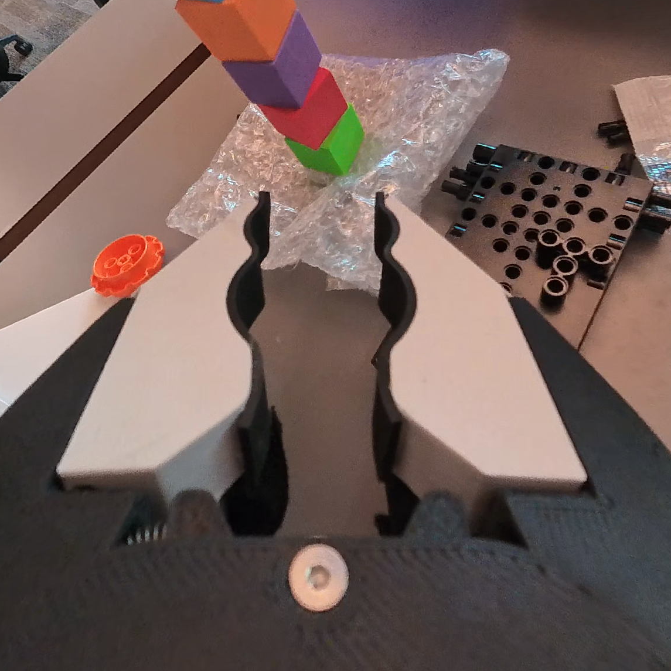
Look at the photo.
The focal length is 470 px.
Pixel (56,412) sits 7.3 cm from the camera.
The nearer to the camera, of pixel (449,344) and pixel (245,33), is pixel (449,344).
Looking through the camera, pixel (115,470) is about 6.7 cm away.
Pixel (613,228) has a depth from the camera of 16.0 cm.
